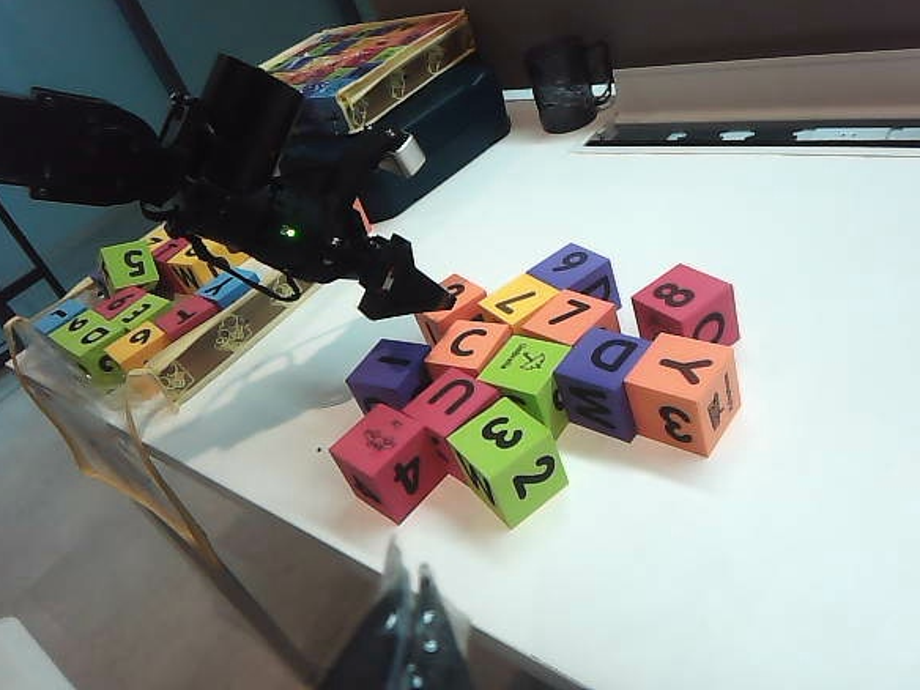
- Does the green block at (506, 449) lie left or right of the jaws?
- right
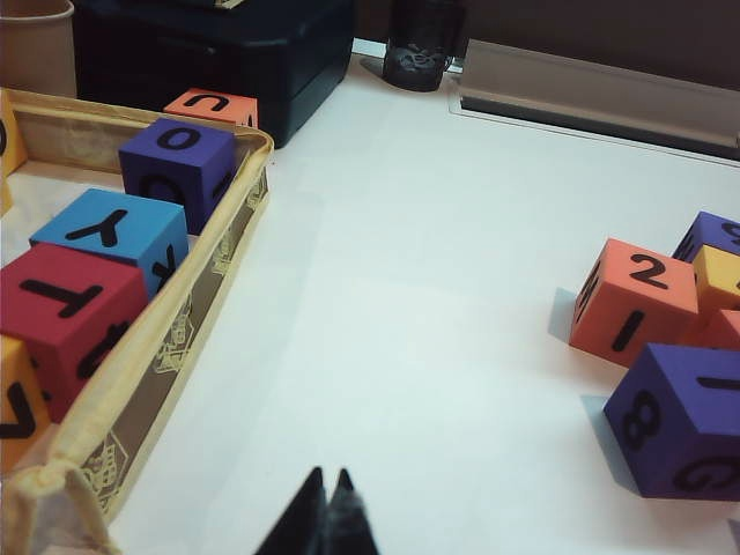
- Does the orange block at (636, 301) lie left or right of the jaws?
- right
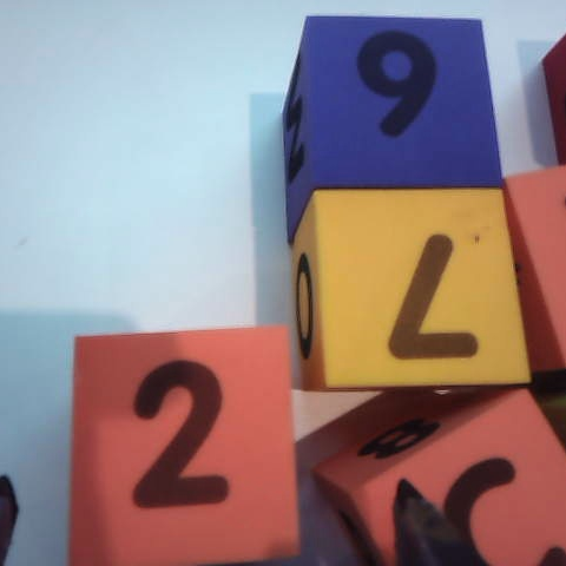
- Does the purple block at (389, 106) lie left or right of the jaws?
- right
